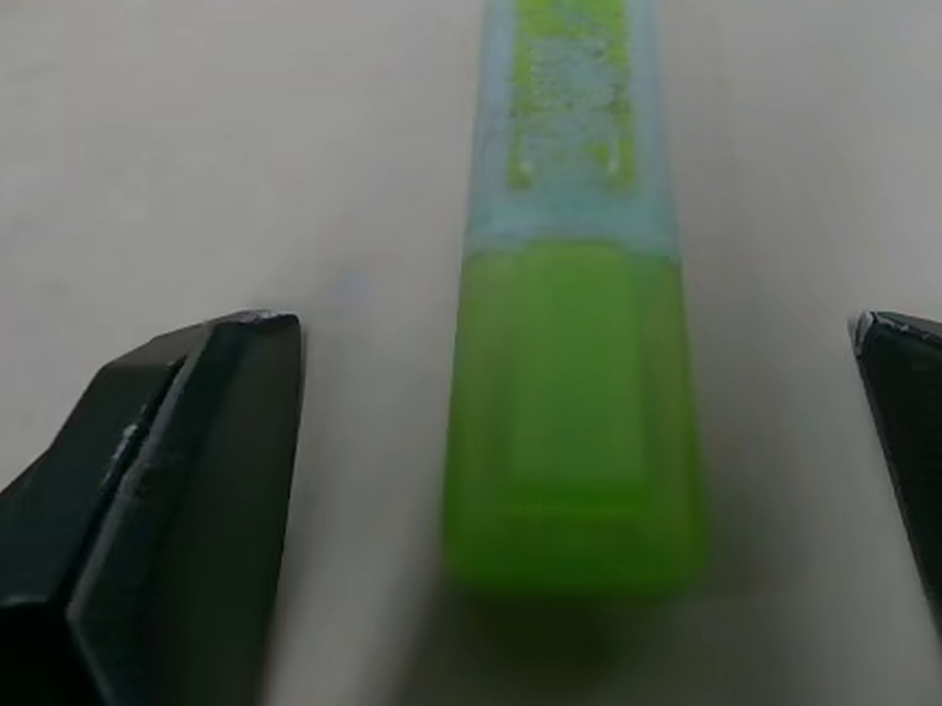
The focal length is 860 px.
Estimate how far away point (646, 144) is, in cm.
9.8
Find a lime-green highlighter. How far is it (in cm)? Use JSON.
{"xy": [574, 473], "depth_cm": 7.1}
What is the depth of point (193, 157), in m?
0.120
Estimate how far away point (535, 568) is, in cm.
7.0
